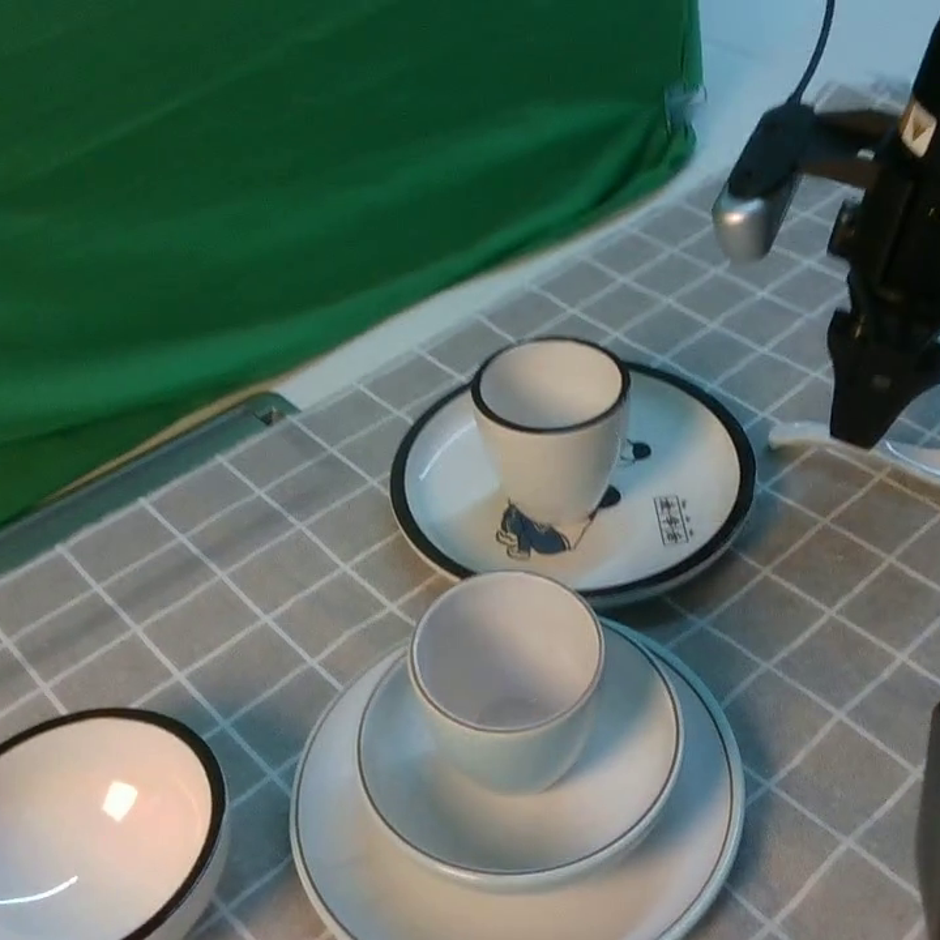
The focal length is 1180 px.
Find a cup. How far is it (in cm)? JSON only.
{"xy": [505, 648], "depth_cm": 46.2}
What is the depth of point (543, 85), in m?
0.770
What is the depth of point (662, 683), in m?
0.471
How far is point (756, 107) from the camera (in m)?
0.952
